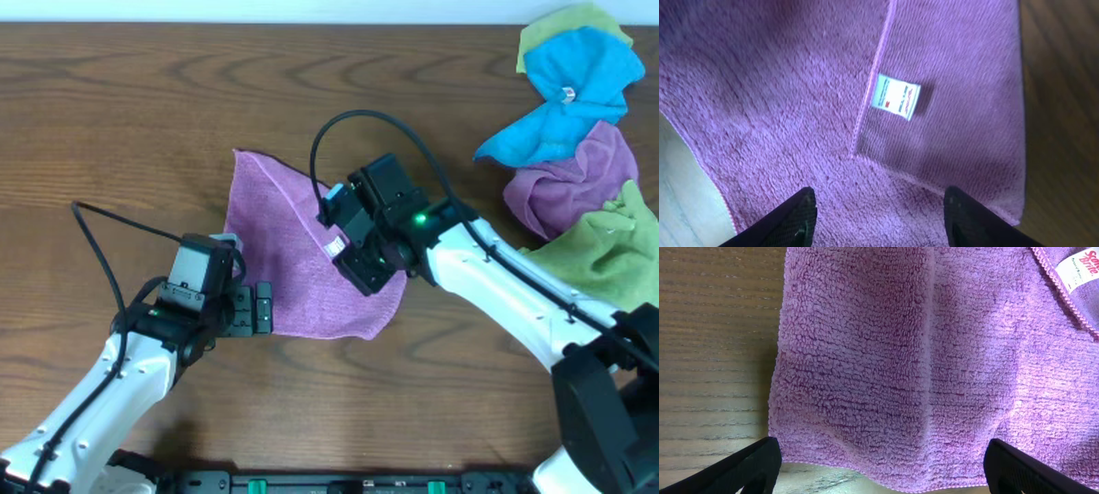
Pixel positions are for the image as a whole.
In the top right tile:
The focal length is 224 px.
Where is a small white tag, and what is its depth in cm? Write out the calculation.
Location: (898, 97)
Opposite edges: (874, 91), (916, 103)
Size in pixels = √((916 − 874)² + (103 − 91)²) = 44 px
True size ≈ 2.9 cm
Distance = focal length × true size ÷ size in pixels = 224 × 2.9 ÷ 44 = 14.8 cm
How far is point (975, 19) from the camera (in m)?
0.14
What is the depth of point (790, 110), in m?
0.15
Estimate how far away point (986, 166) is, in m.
0.15
